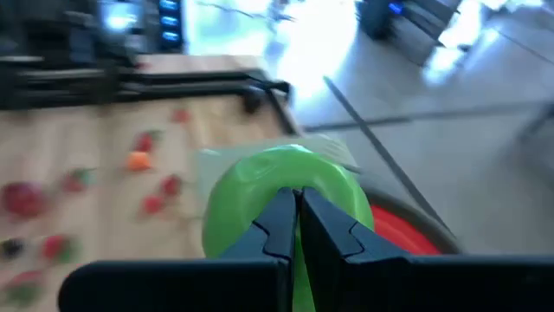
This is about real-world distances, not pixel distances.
[INFO] dist the spot at (299, 85) to the spot at (500, 52): 301 centimetres
[INFO] the spot at (434, 37) z distance from camera: 302 centimetres
[INFO] range to the spot at (35, 242): 37 centimetres
